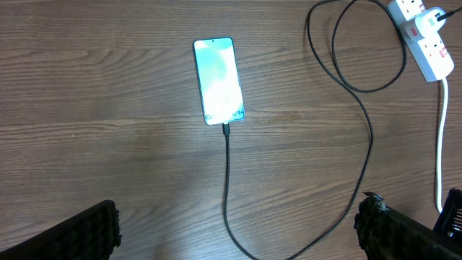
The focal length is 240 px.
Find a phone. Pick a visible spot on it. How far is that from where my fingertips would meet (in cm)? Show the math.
Where the fingertips would meet: pixel (229, 213), depth ≈ 9.5 cm
Phone: pixel (214, 50), depth ≈ 43.7 cm
Ahead = object depth - fingertip depth = 43.7 - 9.5 = 34.2 cm
Right of the fingertips ≈ -3.2 cm
Down from the fingertips ≈ -18.4 cm
Total distance = √(ahead² + right² + down²) = √(34.2² + (-3.2)² + (-18.4)²) = 39.0 cm
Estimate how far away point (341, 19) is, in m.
0.498
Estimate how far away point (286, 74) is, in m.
0.473
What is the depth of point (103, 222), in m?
0.080
